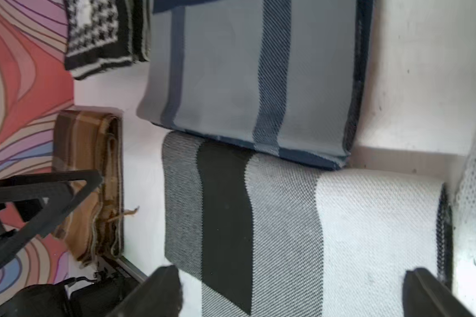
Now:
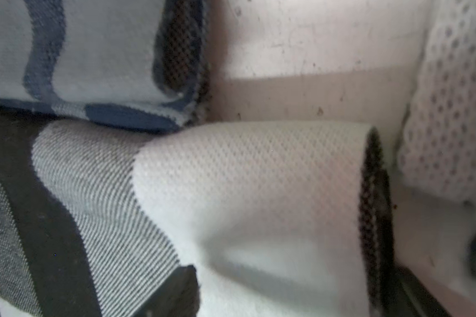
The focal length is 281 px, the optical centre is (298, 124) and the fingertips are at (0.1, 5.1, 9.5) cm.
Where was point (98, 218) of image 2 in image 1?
[275, 211]
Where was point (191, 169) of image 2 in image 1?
[350, 189]
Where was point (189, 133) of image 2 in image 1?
[346, 171]
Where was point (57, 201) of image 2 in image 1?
[247, 198]
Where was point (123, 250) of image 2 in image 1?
[283, 233]
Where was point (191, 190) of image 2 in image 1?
[349, 199]
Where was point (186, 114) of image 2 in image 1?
[345, 162]
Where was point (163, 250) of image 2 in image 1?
[313, 233]
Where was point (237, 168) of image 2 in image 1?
[376, 191]
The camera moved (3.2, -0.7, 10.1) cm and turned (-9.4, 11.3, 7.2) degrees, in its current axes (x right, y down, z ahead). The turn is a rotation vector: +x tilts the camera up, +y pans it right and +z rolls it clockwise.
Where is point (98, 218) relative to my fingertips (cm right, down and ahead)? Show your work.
Match in image 1: (275, 211)
Lens distortion: small
Corrected for the turn = (275, 211) rotated by (9.4, -11.3, -7.2) degrees = (228, 170)
Disparity in x = 228 − 98 = 130 px
Pixels from centre = 228 − 298 = -70 px
Depth = (focal length × move right − pixels from centre × move ahead) / disparity = (281 × 3.2 − (-70) × 10.1) / 130 = (899.2 − (-707)) / 130 = 1606.2 / 130 = 12.4 cm
Right of the camera ≈ -8.8 cm
Down from the camera ≈ 3.9 cm
Offset = (right, down, depth) − fingertips = (-8.8, 3.9, 12.4) − (0.1, 5.1, 9.5) = (-8.9, -1.2, 2.9) cm
Is that point where the fingertips would close? no
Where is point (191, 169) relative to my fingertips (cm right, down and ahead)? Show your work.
Match in image 1: (350, 189)
Lens distortion: small
Corrected for the turn = (350, 189) rotated by (9.4, -11.3, -7.2) degrees = (298, 138)
Disparity in x = 298 − 191 = 107 px
Pixels from centre = 298 − 298 = 0 px
Depth = (focal length × move right − pixels from centre × move ahead) / disparity = (281 × 3.2 − 0 × 10.1) / 107 = (899.2 − 0) / 107 = 899.2 / 107 = 8.4 cm
Right of the camera = (x − centre x) × depth / focal length = (191 − 298) × 8.4 / 281 = -3.2 cm
Down from the camera = (y − centre y) × depth / focal length = (169 − 124) × 8.4 / 281 = 1.3 cm
Offset = (right, down, depth) − fingertips = (-3.2, 1.3, 8.4) − (0.1, 5.1, 9.5) = (-3.3, -3.8, -1.1) cm
Is that point where the fingertips would close? no
